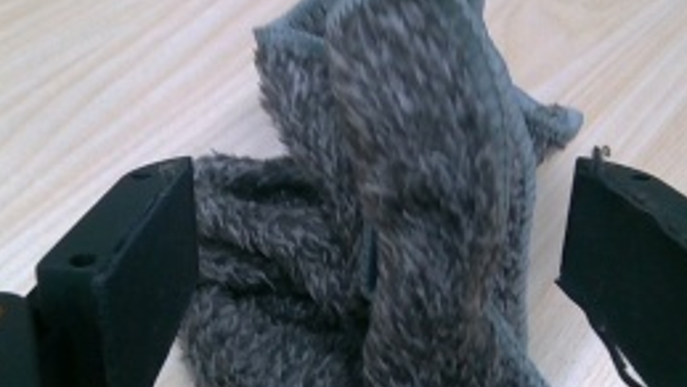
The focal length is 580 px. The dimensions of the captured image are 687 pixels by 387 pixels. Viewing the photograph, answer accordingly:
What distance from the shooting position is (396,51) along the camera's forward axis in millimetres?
94

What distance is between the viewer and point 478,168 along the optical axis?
0.097m

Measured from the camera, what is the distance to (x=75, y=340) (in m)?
0.069

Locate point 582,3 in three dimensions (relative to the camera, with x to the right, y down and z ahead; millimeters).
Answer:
(110, -88, 263)

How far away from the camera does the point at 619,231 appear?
0.288 feet

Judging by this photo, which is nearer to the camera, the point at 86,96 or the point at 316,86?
the point at 316,86

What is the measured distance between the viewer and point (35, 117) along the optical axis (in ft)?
0.702

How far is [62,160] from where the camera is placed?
0.205 metres

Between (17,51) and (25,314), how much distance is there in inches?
8.07

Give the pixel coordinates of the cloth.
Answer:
(396, 247)

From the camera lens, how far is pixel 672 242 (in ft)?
0.251

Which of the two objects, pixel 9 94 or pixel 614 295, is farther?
pixel 9 94

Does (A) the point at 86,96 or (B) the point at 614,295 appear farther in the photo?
(A) the point at 86,96

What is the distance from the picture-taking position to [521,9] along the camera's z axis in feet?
0.850

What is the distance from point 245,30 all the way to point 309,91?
0.110 m

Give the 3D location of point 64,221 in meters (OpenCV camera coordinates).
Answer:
(-0.094, 0.009, 0.193)

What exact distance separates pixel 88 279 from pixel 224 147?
148 mm

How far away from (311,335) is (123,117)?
113 millimetres
